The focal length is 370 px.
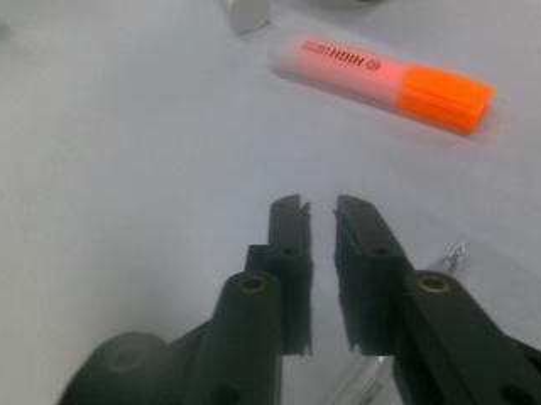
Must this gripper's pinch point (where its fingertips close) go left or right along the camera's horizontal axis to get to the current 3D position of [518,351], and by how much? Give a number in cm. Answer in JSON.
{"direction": "right", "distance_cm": 2.2}

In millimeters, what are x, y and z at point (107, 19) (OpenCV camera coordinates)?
(-125, -141, 286)

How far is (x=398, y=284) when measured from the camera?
73 millimetres

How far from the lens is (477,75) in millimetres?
187

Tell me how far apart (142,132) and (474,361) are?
8.14 inches

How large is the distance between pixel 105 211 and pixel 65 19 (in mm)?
200

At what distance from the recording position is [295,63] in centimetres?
20.5

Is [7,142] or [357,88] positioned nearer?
[357,88]

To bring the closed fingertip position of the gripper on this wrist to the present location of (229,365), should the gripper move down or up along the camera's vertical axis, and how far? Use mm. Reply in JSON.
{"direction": "down", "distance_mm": 16}

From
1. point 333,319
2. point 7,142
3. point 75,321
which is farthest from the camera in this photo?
point 7,142

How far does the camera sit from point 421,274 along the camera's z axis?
72mm

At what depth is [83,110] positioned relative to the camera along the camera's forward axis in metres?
0.24

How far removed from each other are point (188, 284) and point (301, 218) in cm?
9.1

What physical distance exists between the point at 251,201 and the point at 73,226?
95 mm

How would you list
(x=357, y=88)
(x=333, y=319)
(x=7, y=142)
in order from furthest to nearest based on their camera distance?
(x=7, y=142)
(x=357, y=88)
(x=333, y=319)

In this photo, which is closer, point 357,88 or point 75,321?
point 75,321

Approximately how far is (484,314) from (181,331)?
12.5cm

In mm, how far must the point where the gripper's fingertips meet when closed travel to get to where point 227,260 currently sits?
67

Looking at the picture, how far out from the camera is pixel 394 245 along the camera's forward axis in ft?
0.25

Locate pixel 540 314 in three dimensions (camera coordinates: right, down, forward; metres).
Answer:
(0.099, 0.041, 0.129)

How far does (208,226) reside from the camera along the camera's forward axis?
0.18 m

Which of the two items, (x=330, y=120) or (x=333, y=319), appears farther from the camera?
(x=330, y=120)

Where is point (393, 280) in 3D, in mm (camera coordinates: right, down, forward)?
(25, 16, 74)

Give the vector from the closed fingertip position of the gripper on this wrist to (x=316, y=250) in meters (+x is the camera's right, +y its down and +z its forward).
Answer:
(0.006, 0.015, 0.048)

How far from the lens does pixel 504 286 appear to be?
0.14m

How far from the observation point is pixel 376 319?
0.07m

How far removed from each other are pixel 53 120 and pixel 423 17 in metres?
0.24
